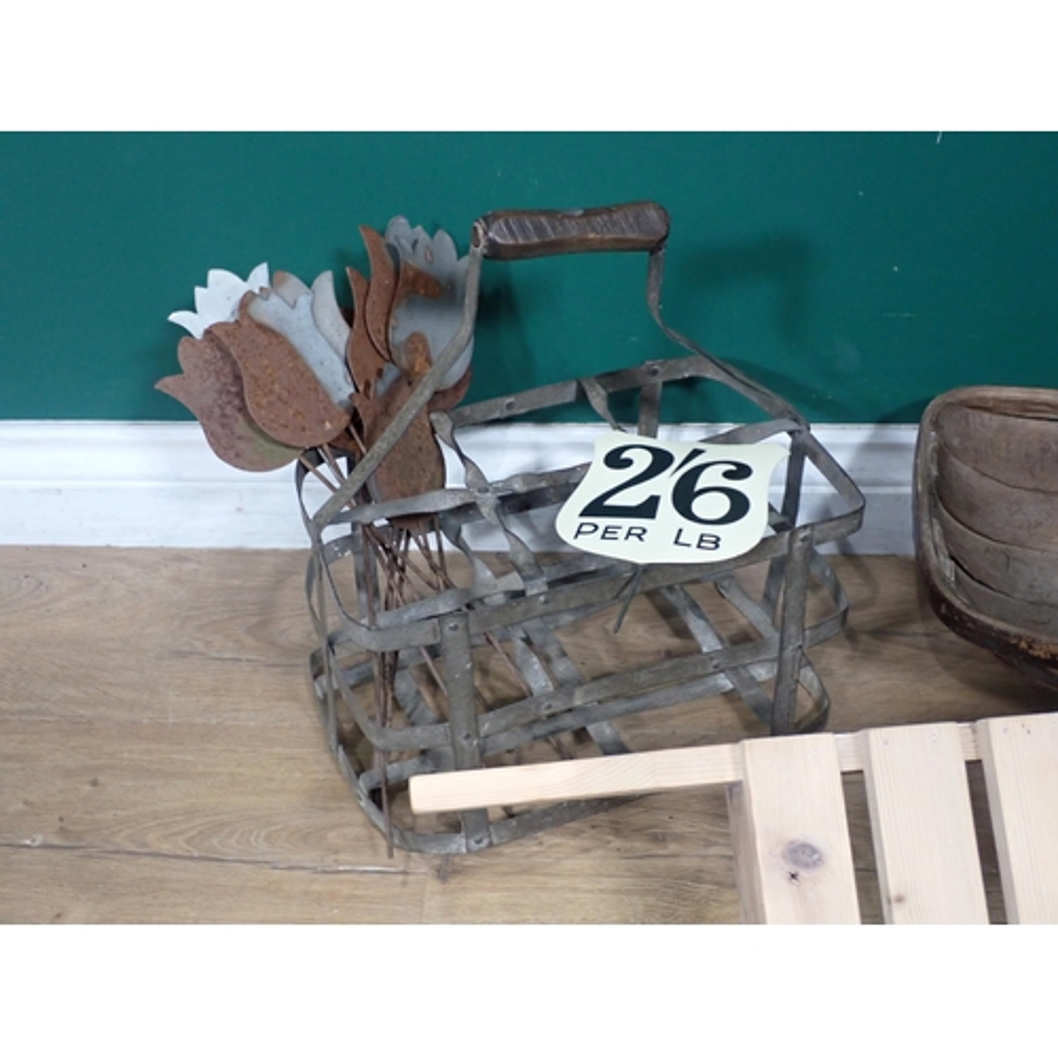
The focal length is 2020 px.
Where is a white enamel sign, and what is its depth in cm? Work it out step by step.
Position in the image: (671, 500)
Endpoints: (559, 511), (767, 489)
Span in the image = sqrt((767 - 559)**2 + (511 - 489)**2) = 209 px
Physical span ~ 13.5 cm
Depth = focal length * physical span / span in the image = 2020 * 13.5 / 209 = 130.5 cm
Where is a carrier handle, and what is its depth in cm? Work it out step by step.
Position in the image: (570, 231)
Endpoints: (472, 238), (667, 225)
Span in the image = sqrt((667 - 472)**2 + (238 - 225)**2) = 195 px
Physical span ~ 12.5 cm
Depth = focal length * physical span / span in the image = 2020 * 12.5 / 195 = 129.5 cm
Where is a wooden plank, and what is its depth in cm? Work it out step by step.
Position in the image: (574, 779)
Endpoints: (413, 796), (735, 762)
Span in the image = sqrt((735 - 413)**2 + (796 - 762)**2) = 324 px
Physical span ~ 19.8 cm
Depth = focal length * physical span / span in the image = 2020 * 19.8 / 324 = 123.4 cm
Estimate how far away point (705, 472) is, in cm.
133.1
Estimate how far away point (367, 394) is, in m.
1.42
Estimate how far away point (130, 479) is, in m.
1.64
